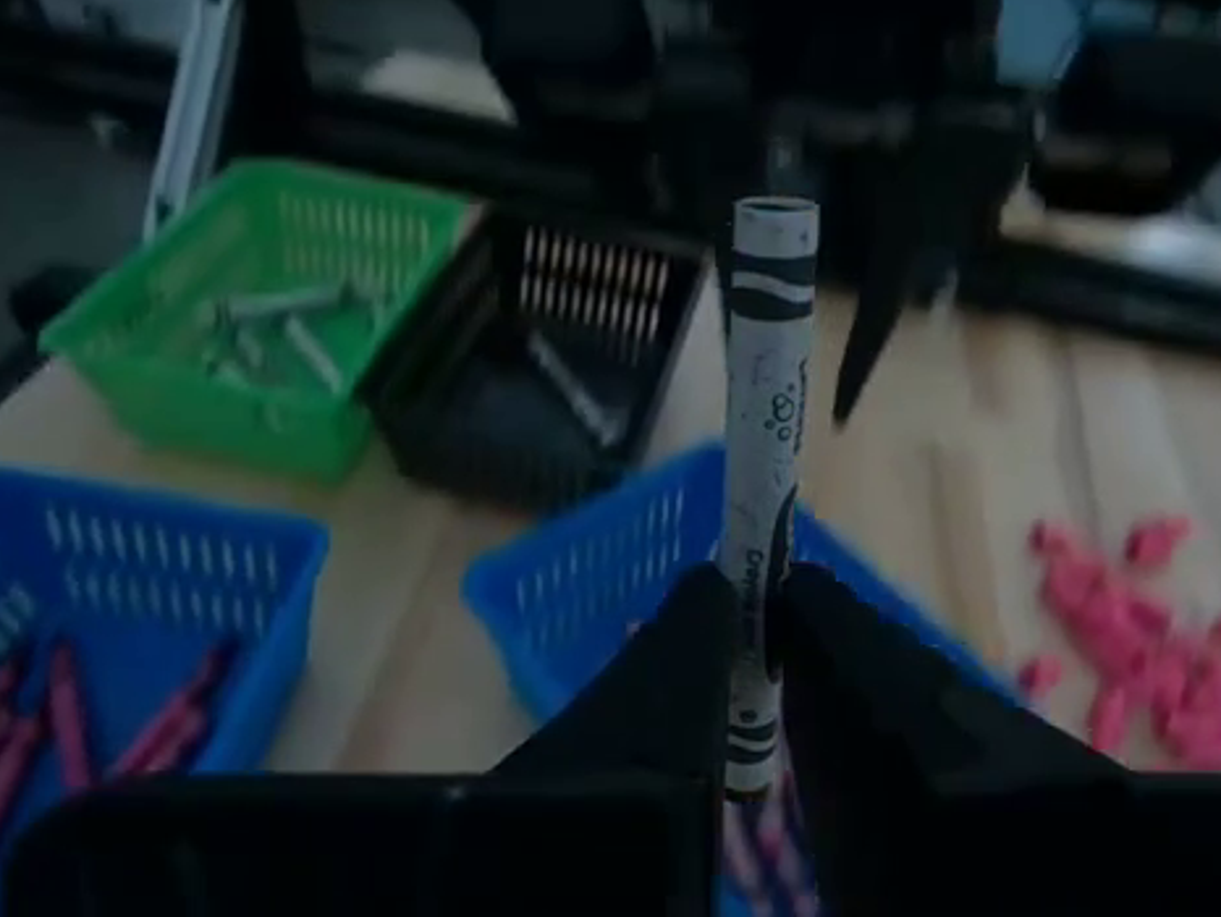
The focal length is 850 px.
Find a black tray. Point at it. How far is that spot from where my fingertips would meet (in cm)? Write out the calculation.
Where the fingertips would meet: pixel (759, 595), depth ≈ 10.9 cm
Black tray: pixel (590, 284), depth ≈ 43.1 cm
Ahead = object depth - fingertip depth = 43.1 - 10.9 = 32.2 cm
Right of the fingertips ≈ -5.4 cm
Down from the fingertips ≈ -10.3 cm
Total distance = sqrt(ahead^2 + right^2 + down^2) = sqrt(32.2^2 + (-5.4)^2 + (-10.3)^2) = 34.2 cm
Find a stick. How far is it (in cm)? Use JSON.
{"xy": [776, 224], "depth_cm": 8.4}
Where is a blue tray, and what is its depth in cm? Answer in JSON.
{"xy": [153, 575], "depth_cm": 27.7}
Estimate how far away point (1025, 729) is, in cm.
6.4
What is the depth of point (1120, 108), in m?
0.192
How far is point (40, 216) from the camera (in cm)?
176.1
